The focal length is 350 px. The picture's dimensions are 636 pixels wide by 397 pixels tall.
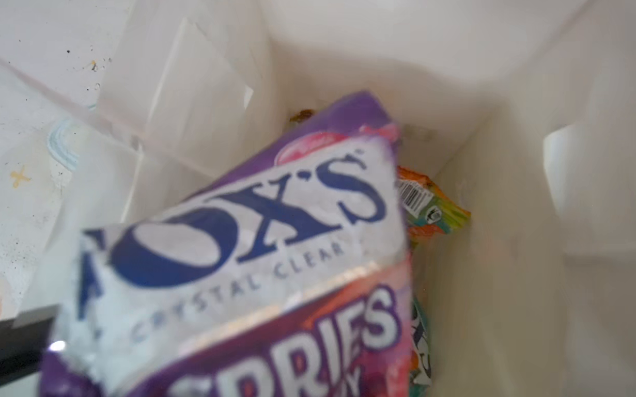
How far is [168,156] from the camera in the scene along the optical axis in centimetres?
11.0

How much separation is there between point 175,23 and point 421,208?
0.15 m

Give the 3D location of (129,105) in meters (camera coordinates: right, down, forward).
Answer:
(-0.052, -0.023, 0.096)

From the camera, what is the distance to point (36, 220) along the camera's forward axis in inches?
13.94

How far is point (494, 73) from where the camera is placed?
14.2 cm

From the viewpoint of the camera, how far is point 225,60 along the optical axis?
0.13 meters

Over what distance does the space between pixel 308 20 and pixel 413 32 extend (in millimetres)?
41

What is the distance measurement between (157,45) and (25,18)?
1.512 ft

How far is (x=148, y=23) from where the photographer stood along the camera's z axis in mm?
98

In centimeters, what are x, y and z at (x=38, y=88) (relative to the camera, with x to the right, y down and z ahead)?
(-31.5, -11.5, 39.0)

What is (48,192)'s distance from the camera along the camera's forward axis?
0.36 m

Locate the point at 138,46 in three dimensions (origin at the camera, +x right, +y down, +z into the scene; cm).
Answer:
(-4.9, -3.8, 9.6)

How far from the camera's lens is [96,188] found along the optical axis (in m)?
0.09

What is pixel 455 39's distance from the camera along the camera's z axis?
0.13m

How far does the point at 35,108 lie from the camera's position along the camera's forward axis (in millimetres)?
387
